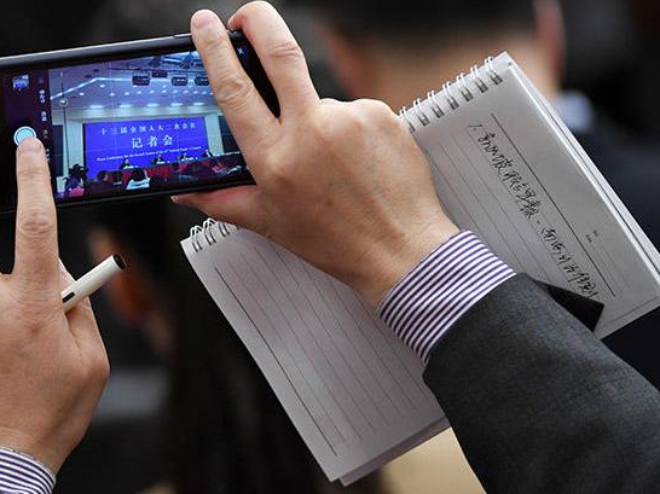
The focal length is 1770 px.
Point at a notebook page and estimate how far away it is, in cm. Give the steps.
Location: (319, 353)
Edges: (218, 239), (401, 442)
Span in the image = sqrt((401 - 218)^2 + (442 - 239)^2) = 273 px
Real span: about 13.6 cm
Depth = focal length * real span / span in the image = 1770 * 13.6 / 273 = 88.2 cm
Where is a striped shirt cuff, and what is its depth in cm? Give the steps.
Location: (441, 291)
Edges: (395, 332), (488, 249)
Span in the image = sqrt((488 - 395)^2 + (332 - 249)^2) = 125 px
Real span: about 5.7 cm
Depth = focal length * real span / span in the image = 1770 * 5.7 / 125 = 80.7 cm
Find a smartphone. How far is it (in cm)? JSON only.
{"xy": [106, 121], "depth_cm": 88.6}
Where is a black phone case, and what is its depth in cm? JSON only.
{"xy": [90, 58], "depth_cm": 88.4}
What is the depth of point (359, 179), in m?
0.818
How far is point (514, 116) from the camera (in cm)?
84.5
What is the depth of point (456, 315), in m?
0.805
